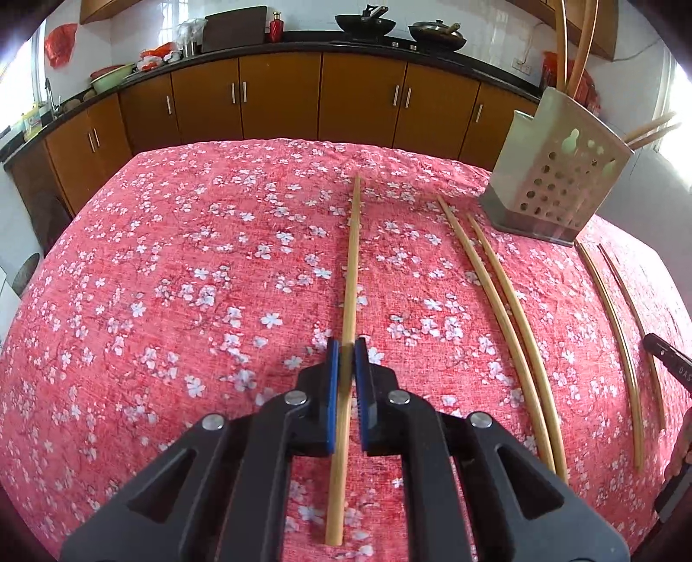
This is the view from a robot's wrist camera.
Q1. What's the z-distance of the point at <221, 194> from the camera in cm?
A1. 20.9 cm

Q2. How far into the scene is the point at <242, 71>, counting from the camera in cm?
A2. 86.4 cm

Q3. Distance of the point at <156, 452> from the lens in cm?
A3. 8.4 cm

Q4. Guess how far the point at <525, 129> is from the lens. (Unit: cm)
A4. 15.6 cm

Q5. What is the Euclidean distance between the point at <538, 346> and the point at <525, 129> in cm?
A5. 17.3 cm

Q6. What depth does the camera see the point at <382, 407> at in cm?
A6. 7.7 cm

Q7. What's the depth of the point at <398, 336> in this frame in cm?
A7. 14.1 cm

